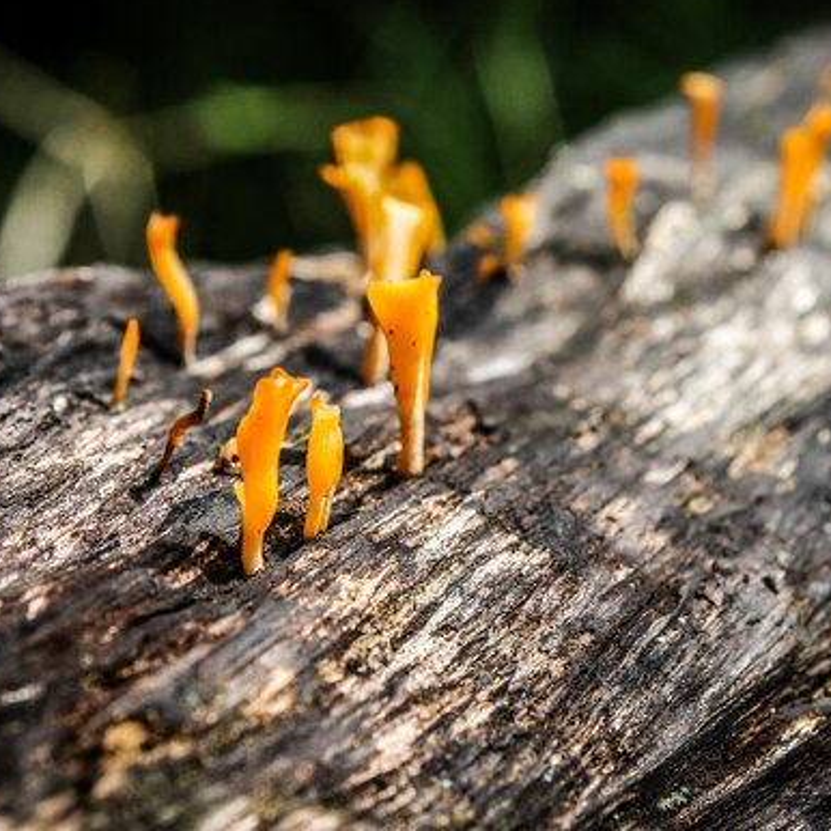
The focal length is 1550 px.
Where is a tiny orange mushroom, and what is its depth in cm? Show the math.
Position in the image: (263, 459)
Endpoints: (246, 573), (276, 369)
Span in the image = sqrt((276 - 246)^2 + (573 - 369)^2) = 206 px
Actual span: about 1.3 cm
Distance = focal length * actual span / span in the image = 1550 * 1.3 / 206 = 9.8 cm
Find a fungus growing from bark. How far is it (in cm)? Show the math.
Position in the image: (410, 354)
Endpoints: (405, 280), (414, 474)
Span in the image = sqrt((414 - 405)^2 + (474 - 280)^2) = 194 px
Actual span: about 1.3 cm
Distance = focal length * actual span / span in the image = 1550 * 1.3 / 194 = 10.4 cm
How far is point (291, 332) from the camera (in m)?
0.130
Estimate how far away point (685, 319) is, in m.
0.137
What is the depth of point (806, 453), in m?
0.125
